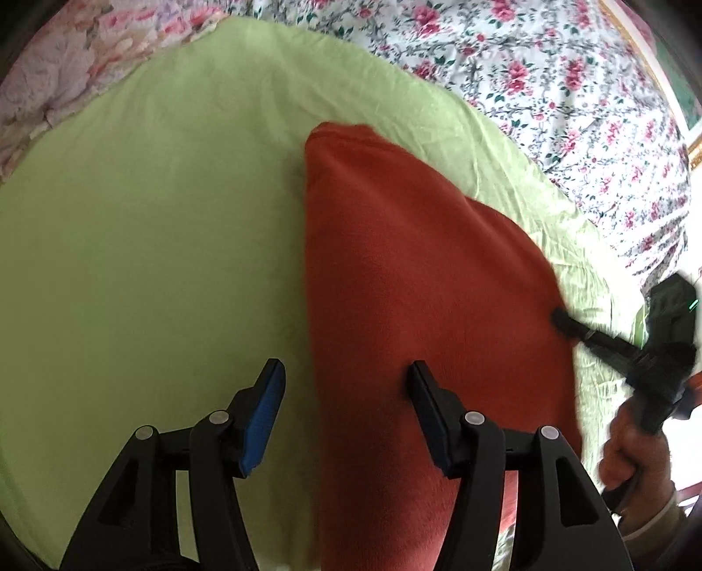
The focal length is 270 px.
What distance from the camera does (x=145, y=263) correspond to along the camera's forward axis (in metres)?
0.128

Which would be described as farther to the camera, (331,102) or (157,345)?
(331,102)

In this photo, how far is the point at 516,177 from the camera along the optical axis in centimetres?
29.3

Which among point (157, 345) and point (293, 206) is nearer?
point (157, 345)

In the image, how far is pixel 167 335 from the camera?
0.123m

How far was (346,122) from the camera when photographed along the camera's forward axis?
0.700ft

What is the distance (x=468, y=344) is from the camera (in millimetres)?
134

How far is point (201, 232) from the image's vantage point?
0.148 m

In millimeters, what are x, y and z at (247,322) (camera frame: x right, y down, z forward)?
(-55, 16, 143)

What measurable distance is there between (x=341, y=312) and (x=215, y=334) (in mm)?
71

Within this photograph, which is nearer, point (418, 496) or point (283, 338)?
point (418, 496)

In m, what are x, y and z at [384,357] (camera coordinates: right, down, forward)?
(0.016, 0.028, 0.113)

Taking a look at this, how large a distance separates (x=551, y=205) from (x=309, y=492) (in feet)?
1.541

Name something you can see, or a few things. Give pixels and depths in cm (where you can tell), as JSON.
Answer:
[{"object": "folded rust-red garment", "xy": [416, 281], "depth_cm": 13.4}, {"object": "light green sheet", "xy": [145, 246], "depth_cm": 13.1}, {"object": "floral spread", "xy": [548, 80]}]

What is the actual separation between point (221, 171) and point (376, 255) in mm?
127

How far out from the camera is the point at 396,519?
84 millimetres

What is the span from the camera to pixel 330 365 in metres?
0.119

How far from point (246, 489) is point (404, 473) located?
0.275 feet
